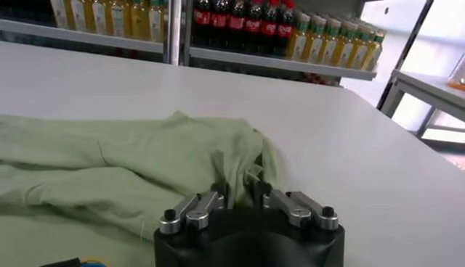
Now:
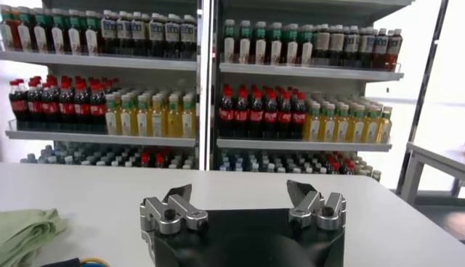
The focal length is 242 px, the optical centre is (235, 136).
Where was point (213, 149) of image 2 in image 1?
[185, 58]
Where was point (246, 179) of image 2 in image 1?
[211, 76]
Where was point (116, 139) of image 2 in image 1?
[68, 35]
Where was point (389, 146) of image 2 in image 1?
[374, 74]
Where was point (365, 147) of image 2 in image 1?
[349, 73]
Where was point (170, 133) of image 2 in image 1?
[135, 34]
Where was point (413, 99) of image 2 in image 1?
[408, 31]
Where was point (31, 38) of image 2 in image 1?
out of view
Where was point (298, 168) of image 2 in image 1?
hidden
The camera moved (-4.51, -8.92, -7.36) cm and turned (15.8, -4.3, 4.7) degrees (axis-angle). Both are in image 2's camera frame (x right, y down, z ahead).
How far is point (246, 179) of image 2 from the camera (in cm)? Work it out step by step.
Match in image 1: (211, 76)
Lens distortion: small
With the camera's turn undone = (211, 76) rotated by (-15.8, 4.3, -4.7) degrees = (228, 145)
Disparity in y = 145 − 179 = -34 px
Pixels from centre = 145 − 136 = 9 px
Depth = (focal length × move down − pixels from centre × move ahead) / disparity = (242 × (-8.92) − 9 × (-7.36)) / (-34) = (-2158.64 − (-66.24)) / (-34) = -2092.4 / (-34) = 61.5 cm
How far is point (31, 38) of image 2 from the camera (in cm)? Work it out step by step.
Match in image 1: out of view, so can't triangulate
Estimated depth ≈ 109.2 cm
